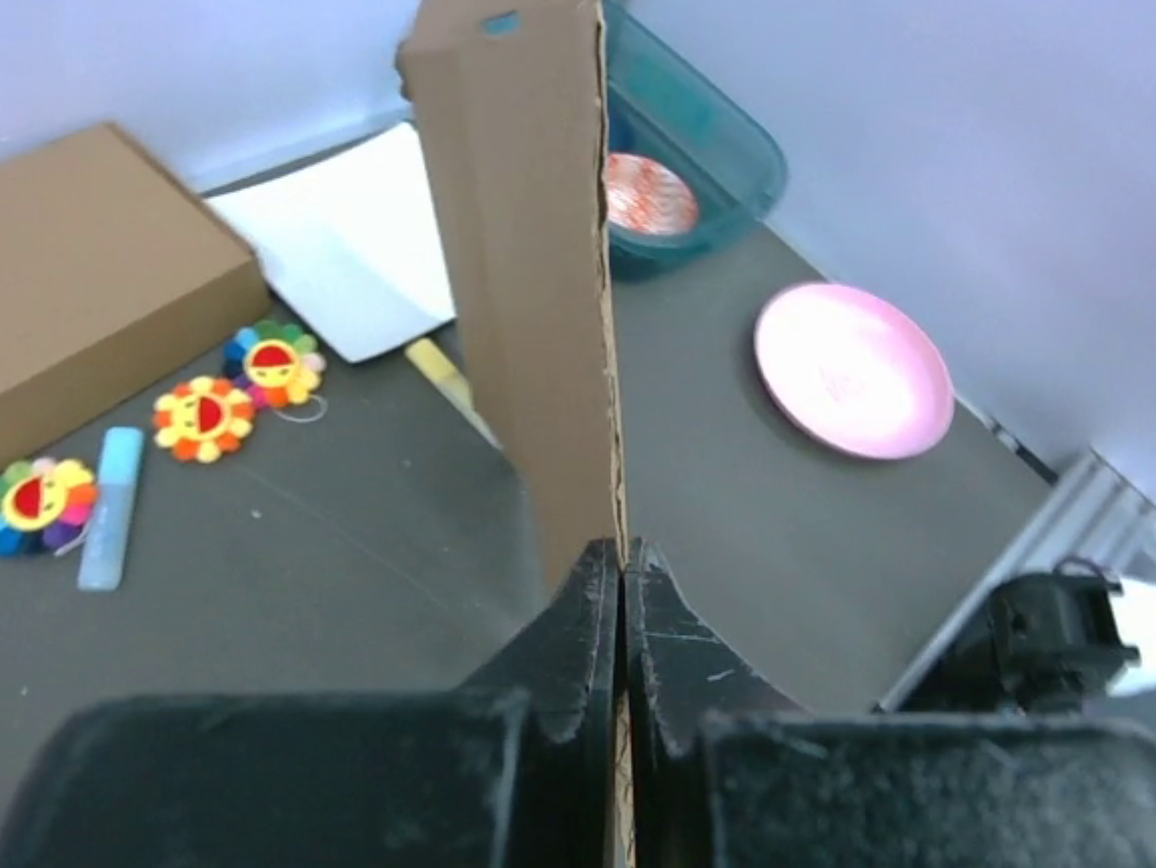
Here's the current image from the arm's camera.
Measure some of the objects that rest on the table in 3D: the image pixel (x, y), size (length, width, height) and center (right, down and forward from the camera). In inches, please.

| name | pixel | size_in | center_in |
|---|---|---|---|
| colorful flower toy | [279, 365] | [2.8, 2.5, 0.7] | [-9.2, -2.2, 24.6] |

